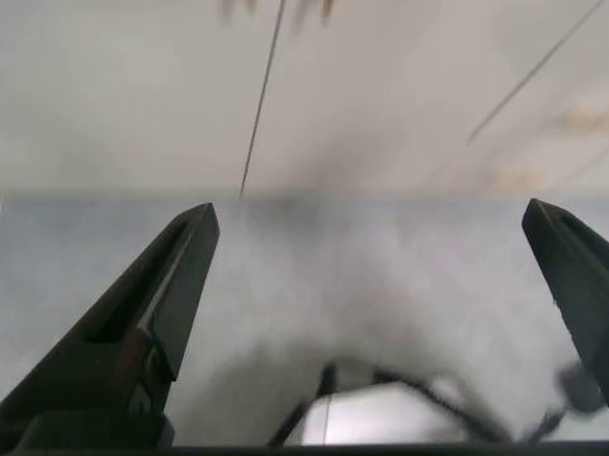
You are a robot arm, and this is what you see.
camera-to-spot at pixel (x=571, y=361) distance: 40 inches
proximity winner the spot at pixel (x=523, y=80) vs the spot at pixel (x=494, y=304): The spot at pixel (x=523, y=80)
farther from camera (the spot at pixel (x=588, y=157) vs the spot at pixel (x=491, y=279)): The spot at pixel (x=491, y=279)
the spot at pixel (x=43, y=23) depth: 18 inches
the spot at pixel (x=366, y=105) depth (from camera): 25 inches
